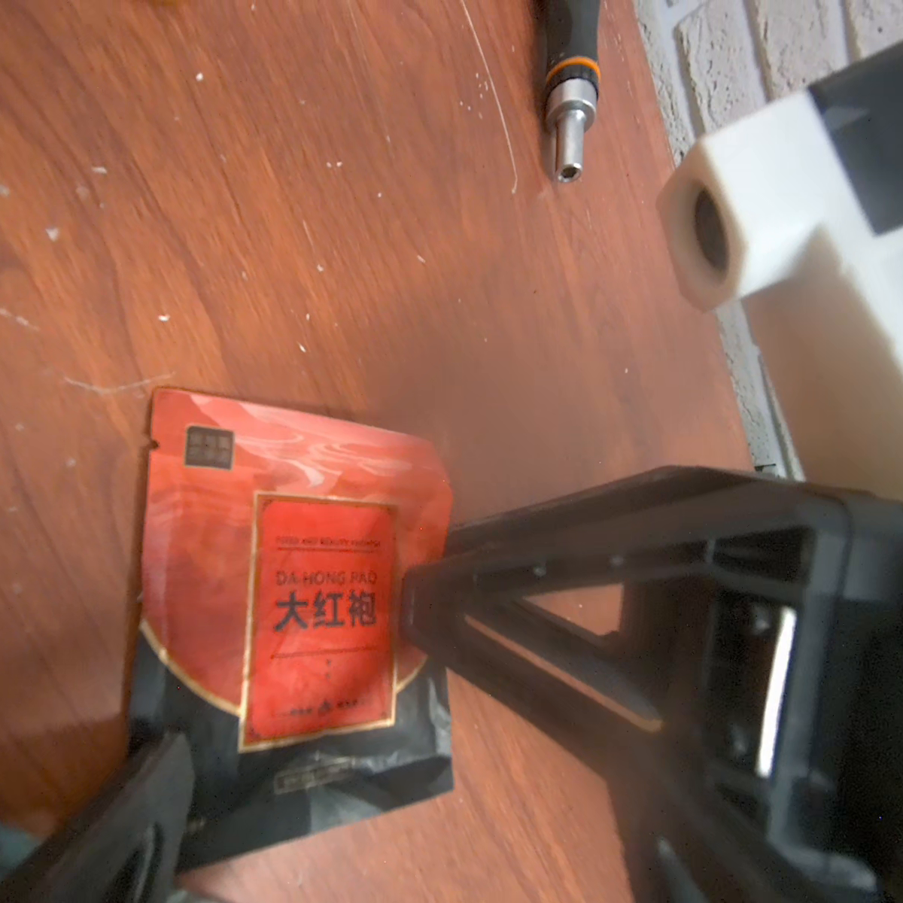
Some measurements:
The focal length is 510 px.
the black-and-orange screwdriver handle at [567, 73] L-R distance from jaws (metres; use signs: + is right): 0.073
the black-and-orange screwdriver handle at [567, 73] observed depth (metres): 0.225
wrist-cam vertical offset from the gripper axis to the black-and-orange screwdriver handle at [567, 73] (metres; use signs: + is up): 0.132
